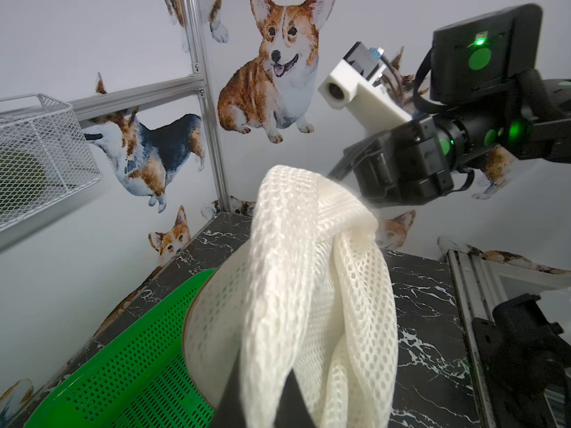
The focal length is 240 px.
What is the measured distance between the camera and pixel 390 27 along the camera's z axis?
1.669 ft

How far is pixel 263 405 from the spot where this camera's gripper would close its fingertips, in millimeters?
36

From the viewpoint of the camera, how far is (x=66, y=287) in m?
0.447

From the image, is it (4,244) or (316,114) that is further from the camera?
(316,114)

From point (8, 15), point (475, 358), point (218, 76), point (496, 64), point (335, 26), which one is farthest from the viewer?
point (218, 76)

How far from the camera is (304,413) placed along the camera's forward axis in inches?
2.45

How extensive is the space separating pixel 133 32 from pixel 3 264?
49.0cm

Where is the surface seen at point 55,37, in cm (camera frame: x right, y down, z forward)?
(-39.3, -28.3, 36.7)

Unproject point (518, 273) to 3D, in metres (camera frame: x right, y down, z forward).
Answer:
(0.569, 0.136, 0.647)

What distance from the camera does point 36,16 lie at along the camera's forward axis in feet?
1.117

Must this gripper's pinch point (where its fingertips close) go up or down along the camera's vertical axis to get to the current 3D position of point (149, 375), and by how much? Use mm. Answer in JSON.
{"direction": "down", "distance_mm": 235}

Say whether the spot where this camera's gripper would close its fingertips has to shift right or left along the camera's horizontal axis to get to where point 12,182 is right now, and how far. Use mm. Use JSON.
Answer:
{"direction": "left", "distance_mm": 327}

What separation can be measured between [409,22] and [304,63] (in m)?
0.225

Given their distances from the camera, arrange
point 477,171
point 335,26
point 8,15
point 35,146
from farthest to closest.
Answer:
point 477,171
point 335,26
point 8,15
point 35,146

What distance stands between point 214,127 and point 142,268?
0.455m

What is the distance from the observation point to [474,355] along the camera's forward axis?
485mm

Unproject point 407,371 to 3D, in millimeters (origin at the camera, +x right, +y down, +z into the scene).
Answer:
(218, 266, 461)

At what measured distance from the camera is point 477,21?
8.21 inches

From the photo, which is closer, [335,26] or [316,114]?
[335,26]

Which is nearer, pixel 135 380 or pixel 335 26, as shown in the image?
pixel 135 380

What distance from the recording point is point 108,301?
21.18 inches

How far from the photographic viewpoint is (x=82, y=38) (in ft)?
1.327

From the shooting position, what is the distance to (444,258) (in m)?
0.726

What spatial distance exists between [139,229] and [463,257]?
0.860 meters

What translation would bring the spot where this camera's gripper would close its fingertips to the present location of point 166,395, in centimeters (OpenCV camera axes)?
(-20.3, 25.2, 31.7)

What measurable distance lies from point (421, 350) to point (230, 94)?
29.55 inches

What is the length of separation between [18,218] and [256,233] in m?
0.375
